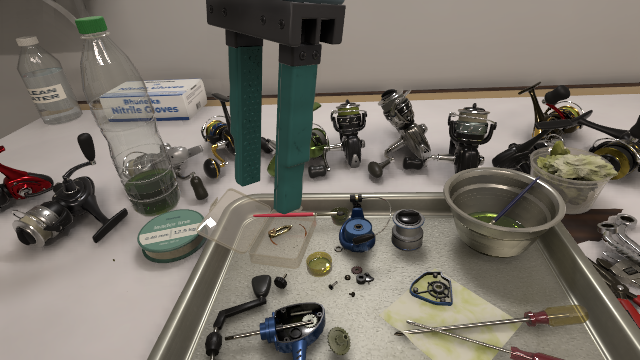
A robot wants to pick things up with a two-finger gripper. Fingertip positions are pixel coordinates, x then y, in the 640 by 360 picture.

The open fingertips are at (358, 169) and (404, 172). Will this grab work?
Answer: No

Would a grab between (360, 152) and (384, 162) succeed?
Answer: No

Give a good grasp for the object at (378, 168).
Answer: [[365, 166], [392, 176]]

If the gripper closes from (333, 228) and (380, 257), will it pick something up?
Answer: Yes

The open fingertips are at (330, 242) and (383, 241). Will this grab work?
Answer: Yes

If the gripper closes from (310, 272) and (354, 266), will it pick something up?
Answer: No

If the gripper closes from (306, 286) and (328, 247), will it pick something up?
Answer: Yes

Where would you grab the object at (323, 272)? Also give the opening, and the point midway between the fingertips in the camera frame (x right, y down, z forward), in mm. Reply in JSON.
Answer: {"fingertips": [[297, 268], [340, 263]], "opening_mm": 52, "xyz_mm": [-1, 103, 440]}

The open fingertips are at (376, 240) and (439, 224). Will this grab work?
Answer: No

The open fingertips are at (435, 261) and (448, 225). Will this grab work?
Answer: No

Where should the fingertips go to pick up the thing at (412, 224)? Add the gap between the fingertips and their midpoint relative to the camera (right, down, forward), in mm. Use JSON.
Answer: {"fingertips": [[378, 218], [428, 252]], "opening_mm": 85, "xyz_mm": [100, 67, 453]}

